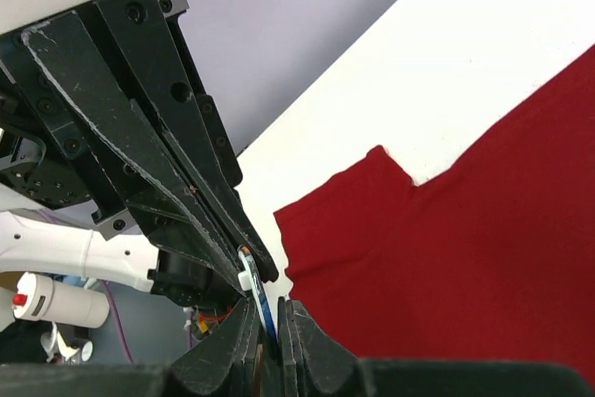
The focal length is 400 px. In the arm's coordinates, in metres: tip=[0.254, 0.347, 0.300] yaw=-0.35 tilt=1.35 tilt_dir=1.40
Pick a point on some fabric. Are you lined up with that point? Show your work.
Fabric: at (467, 265)
Going straight down, the gripper lands at: (265, 288)
Error right in the picture ~ 0.015 m
Error up in the picture ~ 0.092 m
Picture right, in the arm's axes = (cos(yaw), sin(yaw)) = (cos(-0.35), sin(-0.35)) = (0.939, -0.343)
Picture up, in the arm's axes = (-sin(yaw), cos(yaw)) = (0.343, 0.939)
Move = error right * picture right + error up * picture up = 0.015 * (0.939, -0.343) + 0.092 * (0.343, 0.939) = (0.046, 0.081) m
Goal = tip + move = (0.254, 0.347) + (0.046, 0.081) = (0.300, 0.428) m
Length of the move = sqrt(0.046**2 + 0.081**2) = 0.093 m
Lined up (within 0.02 m)? 0.093 >= 0.02, so no
